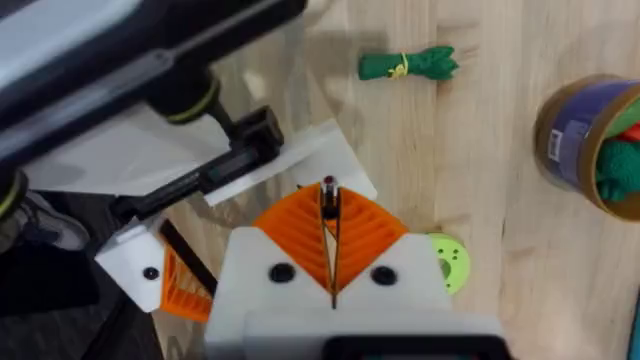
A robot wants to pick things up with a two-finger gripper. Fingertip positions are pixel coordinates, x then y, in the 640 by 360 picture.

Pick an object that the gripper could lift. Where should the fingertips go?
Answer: [[402, 86], [405, 42]]

